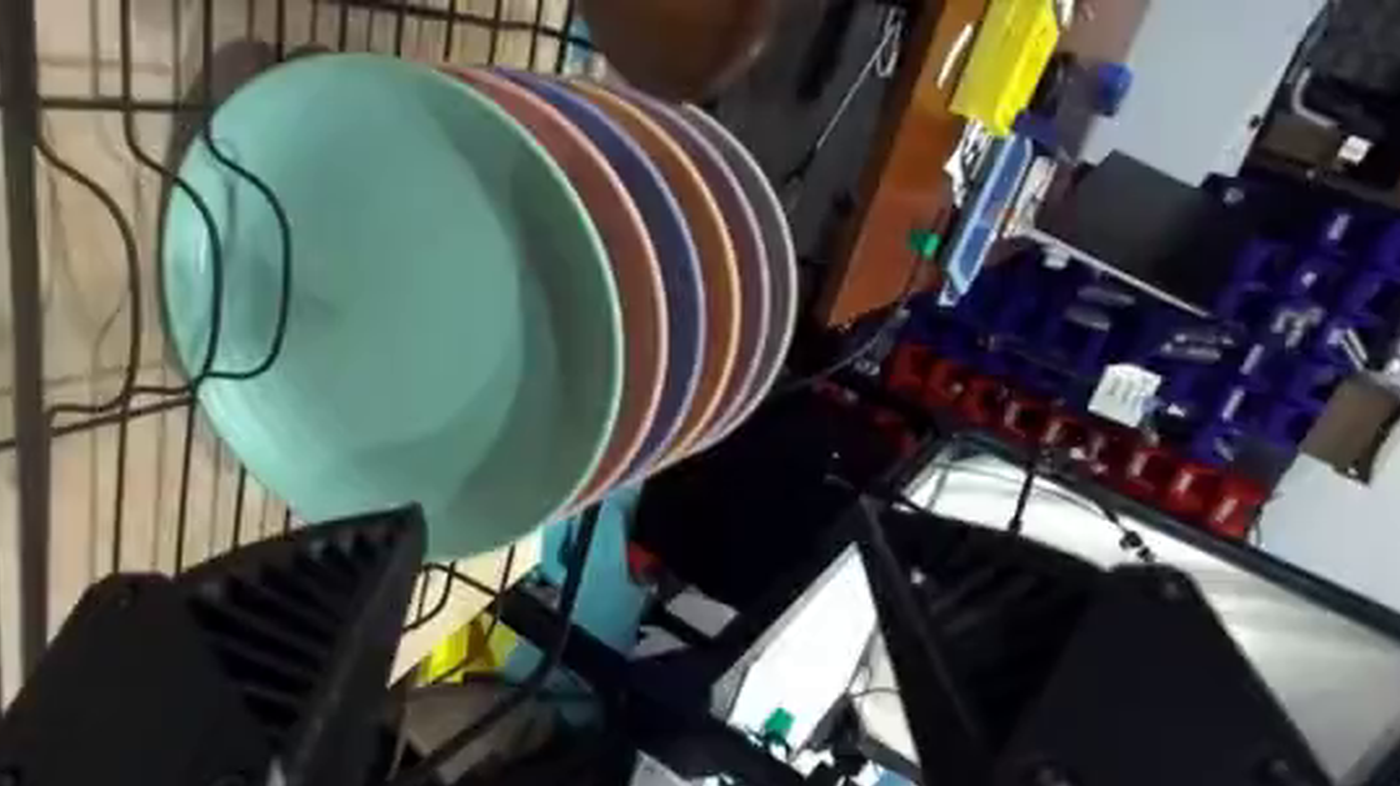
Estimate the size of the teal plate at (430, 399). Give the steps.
True size ~ 16.9 cm
Edges: (275, 68), (511, 541)
Size in the image = sqrt((511 - 275)**2 + (541 - 68)**2) = 529 px
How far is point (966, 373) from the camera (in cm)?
558.6
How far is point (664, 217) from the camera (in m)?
0.322
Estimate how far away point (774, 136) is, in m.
2.564
